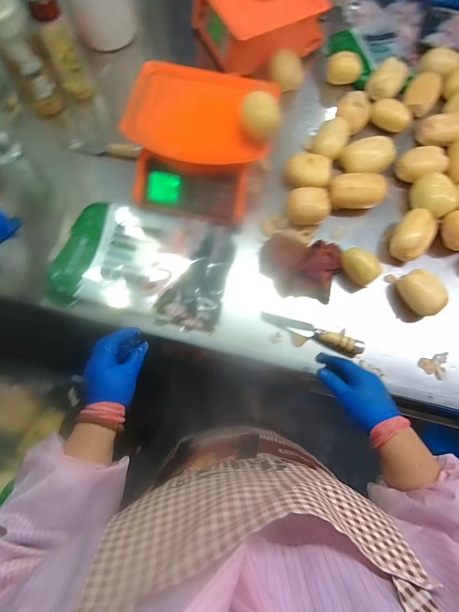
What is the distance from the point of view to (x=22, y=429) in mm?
527

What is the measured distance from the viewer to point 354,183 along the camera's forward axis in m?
0.62

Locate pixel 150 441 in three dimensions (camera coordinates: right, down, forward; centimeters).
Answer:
(-28.6, 49.1, 109.8)

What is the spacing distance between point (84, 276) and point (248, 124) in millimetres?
433

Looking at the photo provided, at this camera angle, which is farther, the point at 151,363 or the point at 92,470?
the point at 151,363

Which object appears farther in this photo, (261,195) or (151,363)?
(151,363)

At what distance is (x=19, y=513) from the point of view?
32.5cm

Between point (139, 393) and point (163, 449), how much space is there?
0.22m

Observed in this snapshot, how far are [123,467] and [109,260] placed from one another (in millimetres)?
391

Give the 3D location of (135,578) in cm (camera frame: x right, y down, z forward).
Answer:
(-6.1, 17.7, 19.8)

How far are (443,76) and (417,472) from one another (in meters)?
0.88

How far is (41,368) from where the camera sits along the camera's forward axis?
24.69 inches

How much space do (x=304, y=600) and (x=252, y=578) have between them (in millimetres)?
32

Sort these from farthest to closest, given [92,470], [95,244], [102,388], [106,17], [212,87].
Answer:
[106,17] → [95,244] → [212,87] → [102,388] → [92,470]

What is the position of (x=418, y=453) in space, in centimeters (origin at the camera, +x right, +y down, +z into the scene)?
(23.8, 18.6, 38.3)

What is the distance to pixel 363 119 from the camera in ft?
2.29

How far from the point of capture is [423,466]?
0.38m

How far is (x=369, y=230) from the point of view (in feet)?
2.32

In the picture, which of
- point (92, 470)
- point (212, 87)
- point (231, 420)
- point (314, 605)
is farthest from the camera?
point (231, 420)

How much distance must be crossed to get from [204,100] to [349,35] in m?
0.53

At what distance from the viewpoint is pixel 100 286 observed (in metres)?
0.59

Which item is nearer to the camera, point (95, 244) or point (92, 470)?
point (92, 470)

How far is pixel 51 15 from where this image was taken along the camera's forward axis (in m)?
0.60
